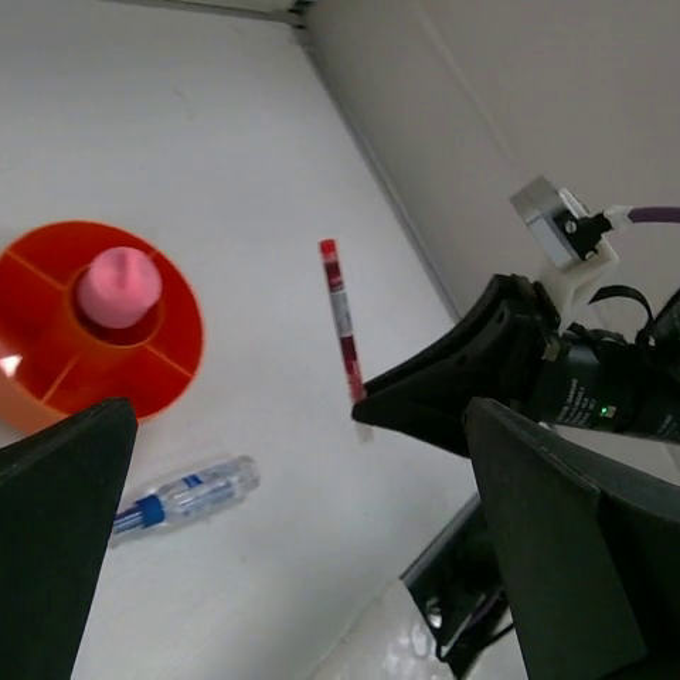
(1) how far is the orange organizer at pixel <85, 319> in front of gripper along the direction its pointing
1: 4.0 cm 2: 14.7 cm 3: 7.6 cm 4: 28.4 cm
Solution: 2
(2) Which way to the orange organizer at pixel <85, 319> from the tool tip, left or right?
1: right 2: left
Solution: 2
